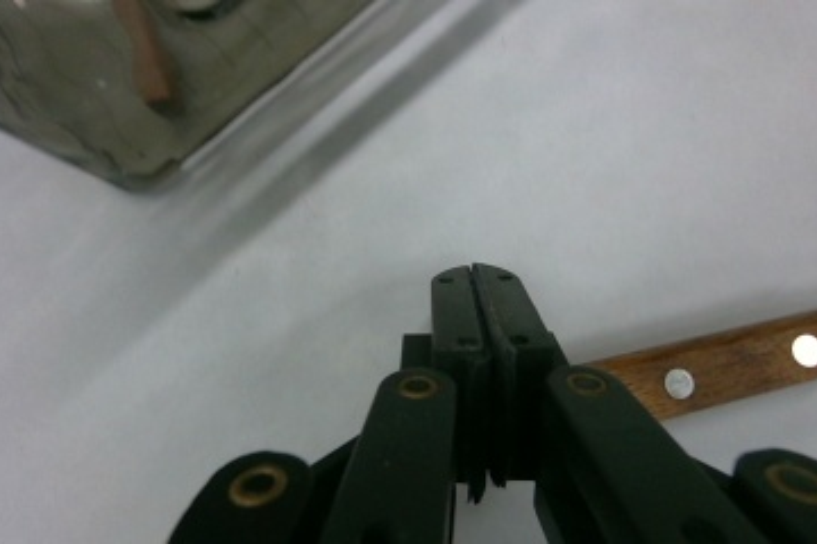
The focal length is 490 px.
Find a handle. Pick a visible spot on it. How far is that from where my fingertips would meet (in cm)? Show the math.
Where the fingertips would meet: at (473, 305), depth ≈ 11.4 cm
Handle: at (731, 366), depth ≈ 10.0 cm
Ahead = object depth - fingertip depth = 10.0 - 11.4 = -1.4 cm
Right of the fingertips ≈ 5.2 cm
Down from the fingertips ≈ 1.2 cm
Distance = √(ahead² + right² + down²) = √((-1.4)² + 5.2² + 1.2²) = 5.5 cm
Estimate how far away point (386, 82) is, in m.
0.12
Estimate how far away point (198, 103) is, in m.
0.10
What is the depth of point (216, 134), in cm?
11.4
